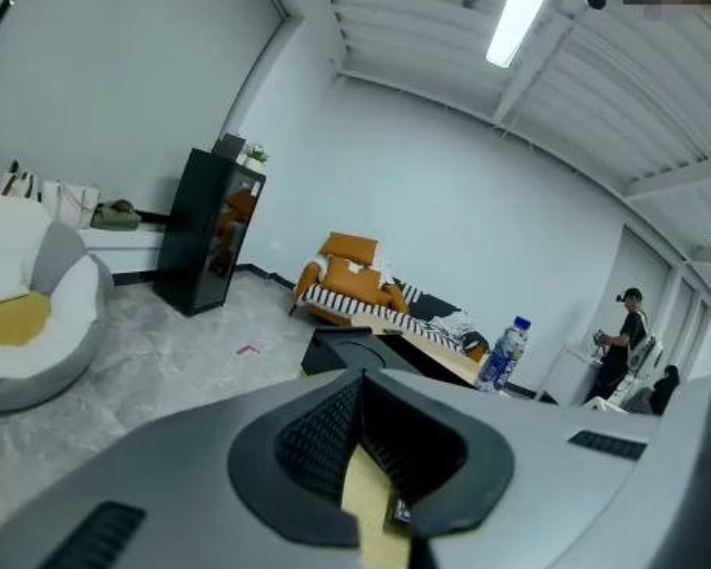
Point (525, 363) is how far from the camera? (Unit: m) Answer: 2.338 metres
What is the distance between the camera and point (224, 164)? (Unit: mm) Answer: 1145 millimetres
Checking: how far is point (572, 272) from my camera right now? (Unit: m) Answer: 2.091 metres
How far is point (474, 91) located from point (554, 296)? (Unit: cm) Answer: 244.7 centimetres
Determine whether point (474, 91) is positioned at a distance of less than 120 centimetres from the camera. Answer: no
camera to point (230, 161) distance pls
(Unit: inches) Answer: 45.0 inches
